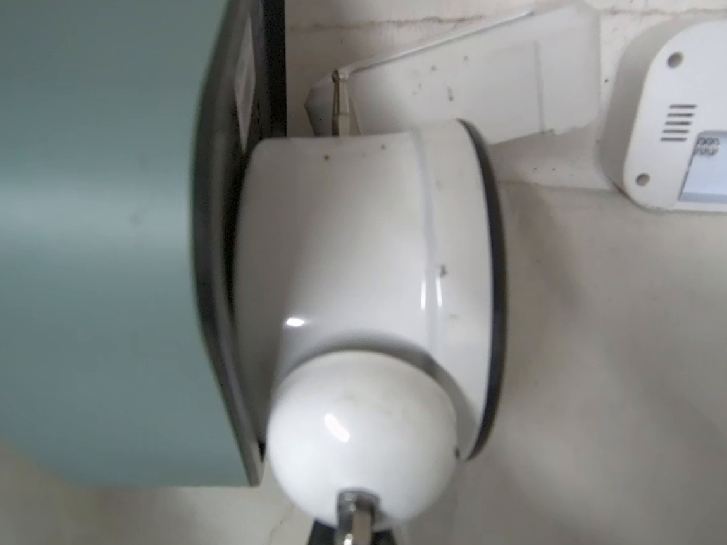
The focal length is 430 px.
(1) How far back from the lens is the teal clock at (x=15, y=181) (millimeters)? Roughly is fine.
Solution: approximately 45 mm
(2) For this photo, is the alarm clock at (x=372, y=280) or the spot at pixel (x=564, y=74) closer to the camera?
Solution: the alarm clock at (x=372, y=280)
(3) Distance of the spot at pixel (x=646, y=6) from the lens (millimeters)? Roughly is fine.
Solution: approximately 133 mm
(4) How far off is the spot at pixel (x=387, y=513) from whoever took this picture (millimeters)? Roughly is fine.
Solution: approximately 74 mm
